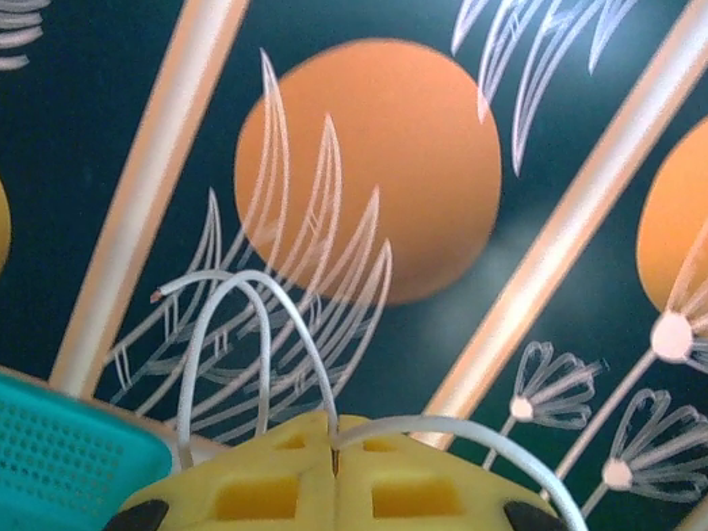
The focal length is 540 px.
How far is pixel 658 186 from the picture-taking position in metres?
0.48

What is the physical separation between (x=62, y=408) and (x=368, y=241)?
1.068ft

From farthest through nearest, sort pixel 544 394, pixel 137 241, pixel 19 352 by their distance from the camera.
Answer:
1. pixel 544 394
2. pixel 19 352
3. pixel 137 241

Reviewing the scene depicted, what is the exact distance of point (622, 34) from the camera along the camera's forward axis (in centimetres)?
42.6

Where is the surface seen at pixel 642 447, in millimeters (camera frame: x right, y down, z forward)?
(306, 194, 592)

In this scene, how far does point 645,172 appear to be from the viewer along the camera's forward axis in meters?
0.47

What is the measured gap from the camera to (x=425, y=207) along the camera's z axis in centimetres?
46.6

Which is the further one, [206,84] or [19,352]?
[19,352]

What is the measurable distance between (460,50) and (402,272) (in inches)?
7.55

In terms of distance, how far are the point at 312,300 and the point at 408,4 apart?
0.26 metres

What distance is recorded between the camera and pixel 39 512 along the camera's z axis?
0.49 meters

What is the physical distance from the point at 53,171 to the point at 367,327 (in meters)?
0.30

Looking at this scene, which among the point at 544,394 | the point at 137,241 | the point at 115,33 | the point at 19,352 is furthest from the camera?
the point at 544,394

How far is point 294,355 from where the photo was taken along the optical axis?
51.1cm

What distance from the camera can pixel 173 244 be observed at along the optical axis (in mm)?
457

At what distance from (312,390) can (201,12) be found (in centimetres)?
34.9

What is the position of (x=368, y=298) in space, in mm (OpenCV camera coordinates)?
(13, 30, 495)

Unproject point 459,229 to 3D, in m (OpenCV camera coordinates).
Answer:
(0.092, -0.032, 0.477)

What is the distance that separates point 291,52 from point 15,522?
0.48m

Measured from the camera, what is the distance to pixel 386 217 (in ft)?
1.53

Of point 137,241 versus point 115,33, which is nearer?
point 115,33

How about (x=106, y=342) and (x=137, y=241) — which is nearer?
(x=137, y=241)

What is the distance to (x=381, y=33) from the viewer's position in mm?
408
